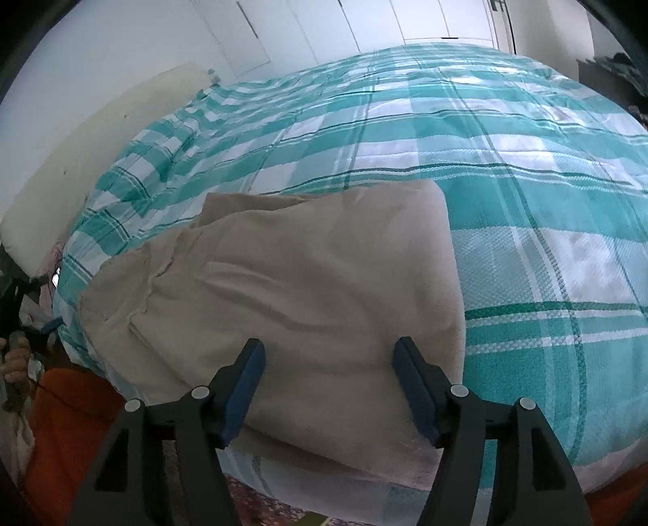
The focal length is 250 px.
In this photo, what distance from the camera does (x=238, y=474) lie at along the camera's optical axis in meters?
0.122

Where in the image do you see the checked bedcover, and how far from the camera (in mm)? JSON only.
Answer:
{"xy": [466, 134], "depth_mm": 246}

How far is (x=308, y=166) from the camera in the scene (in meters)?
0.318

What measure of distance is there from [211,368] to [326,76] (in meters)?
1.076

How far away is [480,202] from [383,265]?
0.118 metres

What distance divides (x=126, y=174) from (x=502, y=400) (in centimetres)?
92.2

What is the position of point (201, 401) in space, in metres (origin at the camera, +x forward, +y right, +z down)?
(0.067, -0.042, 0.040)

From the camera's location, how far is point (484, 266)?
14.3 cm

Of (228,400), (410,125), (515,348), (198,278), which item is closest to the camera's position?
(228,400)

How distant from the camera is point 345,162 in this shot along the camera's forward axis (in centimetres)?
28.5

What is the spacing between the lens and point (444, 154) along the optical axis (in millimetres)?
235

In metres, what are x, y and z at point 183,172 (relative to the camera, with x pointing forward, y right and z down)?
(0.592, -0.421, -0.309)

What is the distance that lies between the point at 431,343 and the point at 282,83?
1.370 m

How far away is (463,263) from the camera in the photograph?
0.150 metres

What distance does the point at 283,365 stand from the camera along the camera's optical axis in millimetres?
128

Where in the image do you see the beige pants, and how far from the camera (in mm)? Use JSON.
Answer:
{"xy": [308, 283], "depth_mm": 155}

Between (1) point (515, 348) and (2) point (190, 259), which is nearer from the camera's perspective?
(1) point (515, 348)

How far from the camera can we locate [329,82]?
25.94 inches

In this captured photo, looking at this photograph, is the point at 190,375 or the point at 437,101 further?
the point at 437,101
